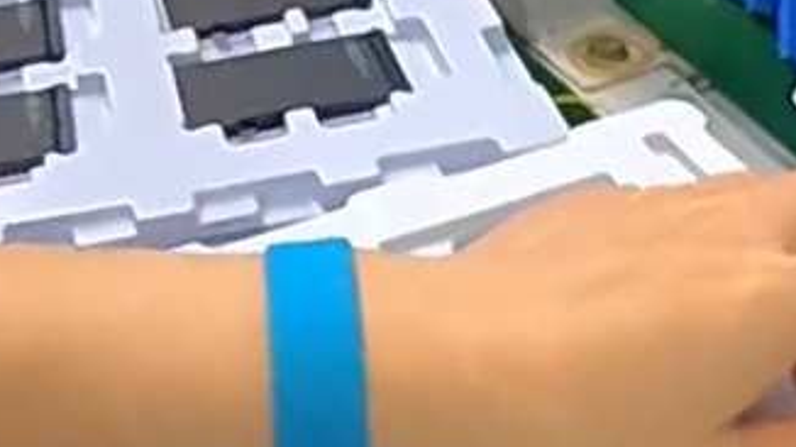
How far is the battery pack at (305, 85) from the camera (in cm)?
56.8
